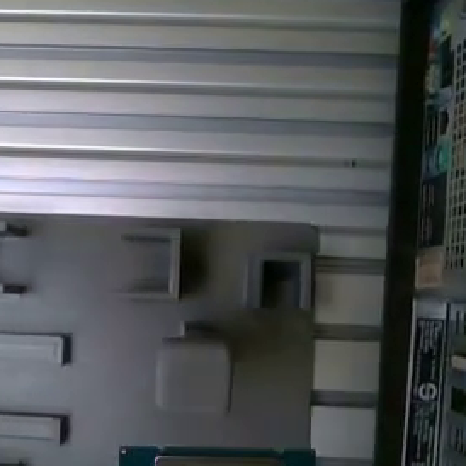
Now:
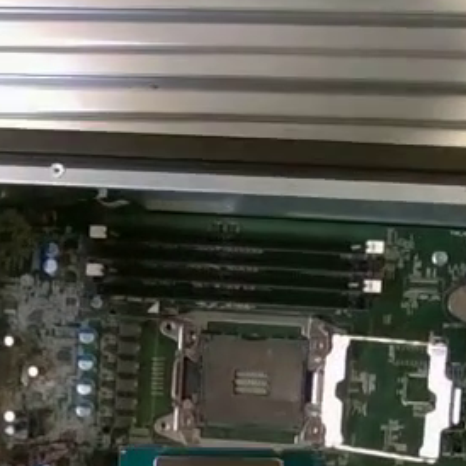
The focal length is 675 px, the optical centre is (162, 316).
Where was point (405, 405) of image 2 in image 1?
out of view
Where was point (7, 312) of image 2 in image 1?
out of view
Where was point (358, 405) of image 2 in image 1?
out of view
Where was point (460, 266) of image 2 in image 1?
out of view
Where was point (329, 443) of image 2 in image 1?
out of view
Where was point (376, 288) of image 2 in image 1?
out of view
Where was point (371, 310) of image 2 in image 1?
out of view
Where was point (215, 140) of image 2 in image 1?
out of view
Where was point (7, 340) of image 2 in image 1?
out of view
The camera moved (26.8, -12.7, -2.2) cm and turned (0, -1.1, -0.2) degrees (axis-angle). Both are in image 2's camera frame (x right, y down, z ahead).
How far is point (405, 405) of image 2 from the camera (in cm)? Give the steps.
Match in image 1: out of view, so can't triangulate
Depth by eye ≈ 37.3 cm
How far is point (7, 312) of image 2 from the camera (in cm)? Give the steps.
Match in image 1: out of view, so can't triangulate
Depth by eye ≈ 38.3 cm
